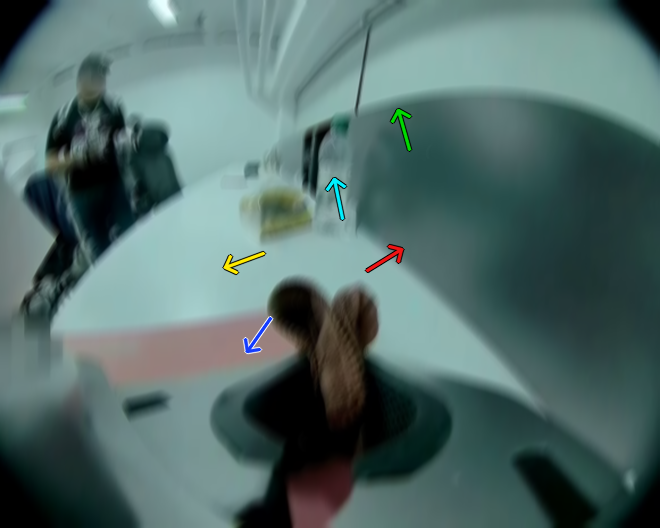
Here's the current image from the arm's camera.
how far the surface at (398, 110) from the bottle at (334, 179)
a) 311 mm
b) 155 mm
b) 155 mm

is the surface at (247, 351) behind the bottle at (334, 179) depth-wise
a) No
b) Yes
a) No

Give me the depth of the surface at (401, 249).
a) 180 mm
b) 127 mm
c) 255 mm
c) 255 mm

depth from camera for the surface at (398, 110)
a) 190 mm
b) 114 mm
a) 190 mm

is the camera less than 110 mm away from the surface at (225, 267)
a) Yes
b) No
b) No

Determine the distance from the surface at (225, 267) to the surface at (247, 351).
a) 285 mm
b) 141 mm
b) 141 mm

